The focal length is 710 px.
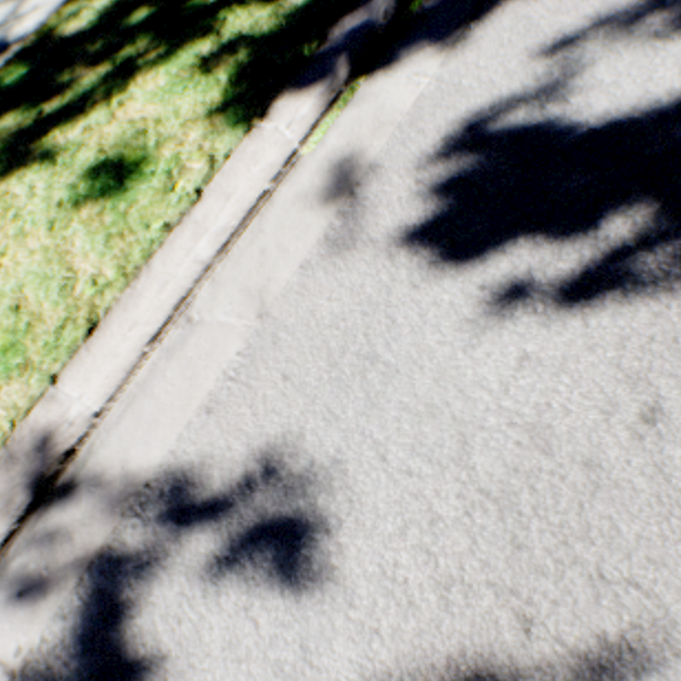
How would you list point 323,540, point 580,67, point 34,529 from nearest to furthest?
point 323,540 < point 34,529 < point 580,67

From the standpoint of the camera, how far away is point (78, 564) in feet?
7.34

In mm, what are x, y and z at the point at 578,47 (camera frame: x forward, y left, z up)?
(2796, -913, 1098)

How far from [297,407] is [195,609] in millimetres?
688

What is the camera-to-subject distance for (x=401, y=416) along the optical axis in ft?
6.98

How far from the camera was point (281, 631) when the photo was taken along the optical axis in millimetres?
1869

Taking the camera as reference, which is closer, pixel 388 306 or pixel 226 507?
pixel 226 507

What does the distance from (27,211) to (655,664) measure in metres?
3.01

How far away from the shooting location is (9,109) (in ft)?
12.6

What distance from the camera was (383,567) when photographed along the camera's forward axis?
73.7 inches

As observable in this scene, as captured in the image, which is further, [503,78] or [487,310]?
[503,78]

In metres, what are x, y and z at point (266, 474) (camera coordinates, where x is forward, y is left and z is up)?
(2.18, 0.23, -0.42)

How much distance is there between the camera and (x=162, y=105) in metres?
3.36

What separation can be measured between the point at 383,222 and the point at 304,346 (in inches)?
22.3

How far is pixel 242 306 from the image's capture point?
264 cm

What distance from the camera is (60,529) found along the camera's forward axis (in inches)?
92.3

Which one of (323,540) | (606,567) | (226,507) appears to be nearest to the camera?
(606,567)

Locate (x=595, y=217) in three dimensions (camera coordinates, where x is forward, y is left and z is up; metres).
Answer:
(2.30, -0.83, 0.38)

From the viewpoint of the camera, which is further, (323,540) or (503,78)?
(503,78)

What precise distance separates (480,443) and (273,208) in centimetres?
138

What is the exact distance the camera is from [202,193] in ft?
9.51

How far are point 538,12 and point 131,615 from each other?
2.74 m

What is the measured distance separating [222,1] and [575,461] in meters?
2.95
